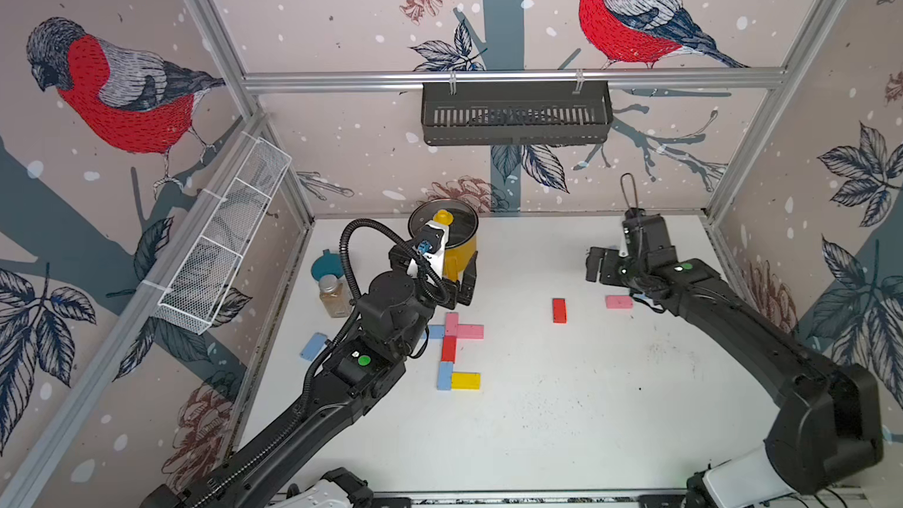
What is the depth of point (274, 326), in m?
1.06
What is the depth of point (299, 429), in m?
0.47
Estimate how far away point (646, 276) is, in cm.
65.2
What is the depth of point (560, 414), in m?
0.87
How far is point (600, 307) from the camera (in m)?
1.04
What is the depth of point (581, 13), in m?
0.88
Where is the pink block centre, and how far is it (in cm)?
(464, 332), 98.6 cm
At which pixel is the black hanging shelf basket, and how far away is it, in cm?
(467, 114), 108.3 cm
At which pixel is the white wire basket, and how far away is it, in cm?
(189, 295), 79.3 cm
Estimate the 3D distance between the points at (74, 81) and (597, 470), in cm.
103.8
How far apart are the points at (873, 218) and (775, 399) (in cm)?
45.6
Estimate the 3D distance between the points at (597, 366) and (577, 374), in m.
0.05
